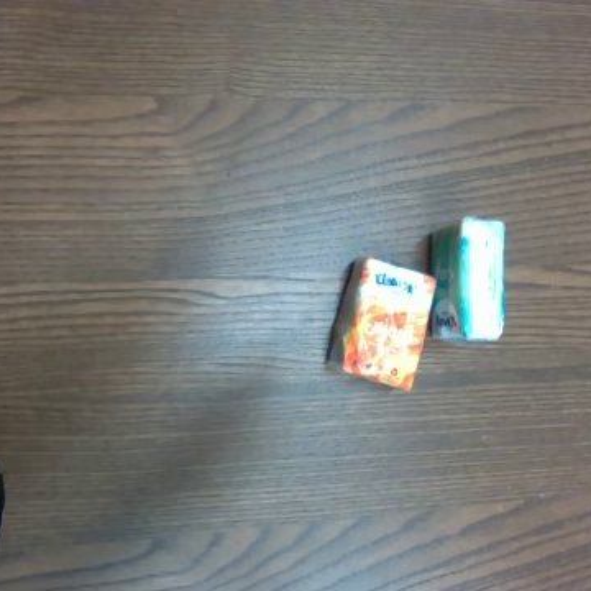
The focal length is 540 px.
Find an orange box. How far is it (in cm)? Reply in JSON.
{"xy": [386, 304], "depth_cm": 33.6}
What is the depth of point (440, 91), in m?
0.382
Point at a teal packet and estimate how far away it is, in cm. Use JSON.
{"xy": [470, 243], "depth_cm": 32.4}
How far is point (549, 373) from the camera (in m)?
0.380
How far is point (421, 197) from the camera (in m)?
0.374
